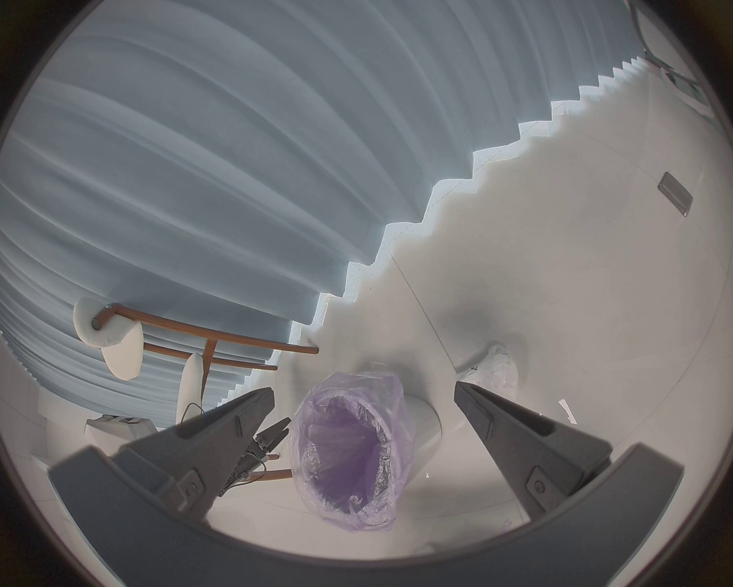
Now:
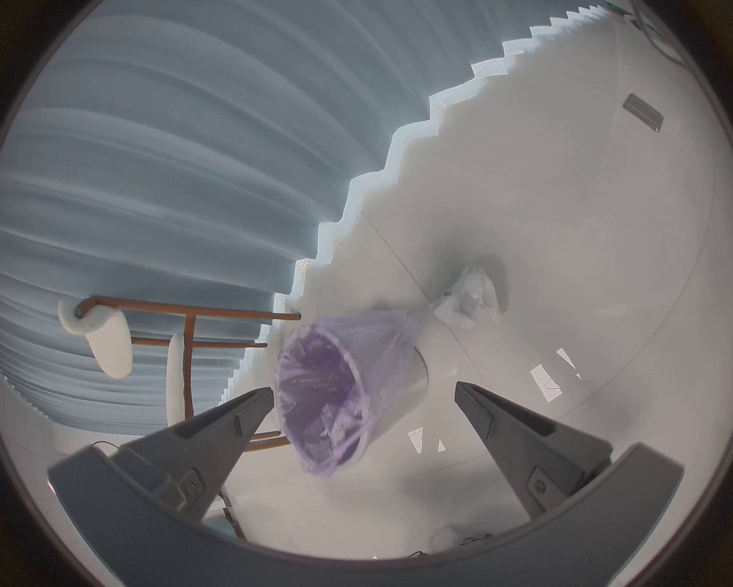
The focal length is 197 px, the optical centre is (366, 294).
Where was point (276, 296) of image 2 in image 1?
[294, 324]
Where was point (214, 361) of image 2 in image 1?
[220, 373]
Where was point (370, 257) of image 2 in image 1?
[397, 307]
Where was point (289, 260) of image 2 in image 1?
[314, 292]
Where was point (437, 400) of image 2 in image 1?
[448, 454]
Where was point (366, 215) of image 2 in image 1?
[397, 263]
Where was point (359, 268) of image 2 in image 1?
[386, 316]
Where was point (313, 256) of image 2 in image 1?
[339, 294]
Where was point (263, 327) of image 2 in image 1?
[276, 351]
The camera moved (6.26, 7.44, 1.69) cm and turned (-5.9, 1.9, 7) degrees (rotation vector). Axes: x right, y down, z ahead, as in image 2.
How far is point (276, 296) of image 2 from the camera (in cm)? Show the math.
In image 1: (294, 324)
Lens distortion: small
With the camera's turn undone = (294, 324) rotated by (5.9, -1.9, -7) degrees = (290, 313)
Disparity in y = 313 - 296 = 17 px
Pixels from centre = 313 - 294 = 19 px
Depth = (focal length · move down - pixels from centre · move ahead) / disparity = (197 · 7.44 - 19 · 1.69) / 17 = (1465.68 - 32.11) / 17 = 1433.57 / 17 = 84.3 cm
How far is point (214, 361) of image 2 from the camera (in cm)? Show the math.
In image 1: (220, 373)
Lens distortion: too large to triangulate
Depth by eye ≈ 95.8 cm
